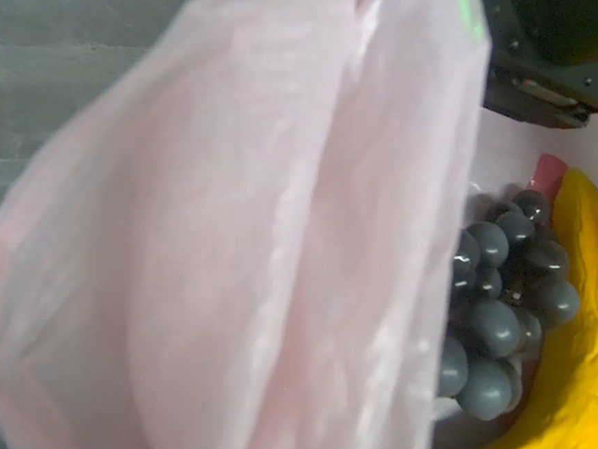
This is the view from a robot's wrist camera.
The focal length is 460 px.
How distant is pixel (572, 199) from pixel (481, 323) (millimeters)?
82
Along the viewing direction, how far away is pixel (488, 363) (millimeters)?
167
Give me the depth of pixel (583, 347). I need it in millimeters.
190
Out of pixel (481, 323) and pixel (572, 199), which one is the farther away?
pixel (572, 199)
